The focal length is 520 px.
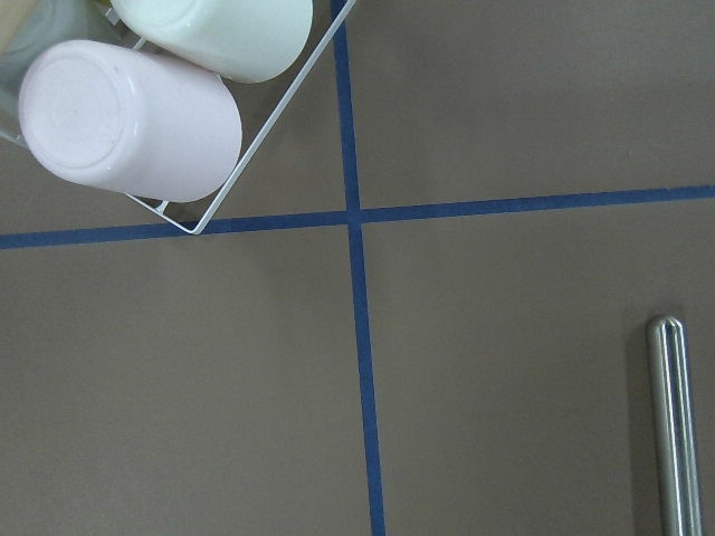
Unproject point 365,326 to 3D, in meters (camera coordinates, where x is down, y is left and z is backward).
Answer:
(0.040, -0.006, -0.372)

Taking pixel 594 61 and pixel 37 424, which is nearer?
pixel 37 424

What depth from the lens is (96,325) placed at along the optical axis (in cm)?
36.3

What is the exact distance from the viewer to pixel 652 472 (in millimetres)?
382

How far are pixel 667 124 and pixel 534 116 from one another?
101 millimetres

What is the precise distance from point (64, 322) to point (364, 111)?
0.258 m

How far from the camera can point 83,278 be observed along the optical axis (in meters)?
0.363

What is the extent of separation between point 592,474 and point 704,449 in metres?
0.088

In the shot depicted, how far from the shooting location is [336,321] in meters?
0.371

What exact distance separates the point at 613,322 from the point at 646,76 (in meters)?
0.185

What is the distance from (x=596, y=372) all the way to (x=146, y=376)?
32.3 centimetres

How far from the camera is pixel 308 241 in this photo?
0.371 metres

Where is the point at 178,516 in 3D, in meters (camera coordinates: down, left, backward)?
(0.172, 0.126, -0.364)

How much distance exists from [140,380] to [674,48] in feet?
1.508

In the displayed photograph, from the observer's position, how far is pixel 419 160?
0.376m

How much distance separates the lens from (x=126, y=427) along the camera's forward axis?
1.191ft

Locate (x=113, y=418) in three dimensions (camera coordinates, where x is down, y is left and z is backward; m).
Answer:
(0.103, 0.171, -0.363)

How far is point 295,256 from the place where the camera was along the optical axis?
37.0cm

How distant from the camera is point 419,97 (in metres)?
0.376
